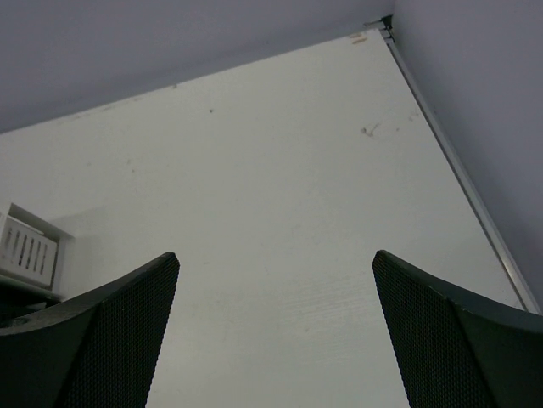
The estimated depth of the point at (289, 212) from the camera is 529 millimeters.
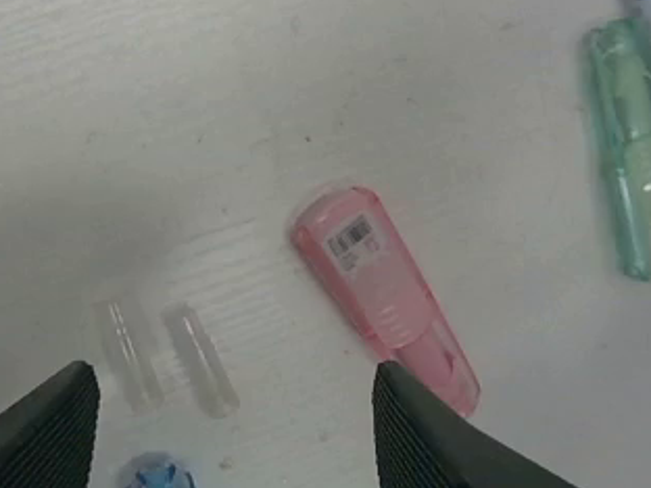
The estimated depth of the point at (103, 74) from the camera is 218 millimeters.
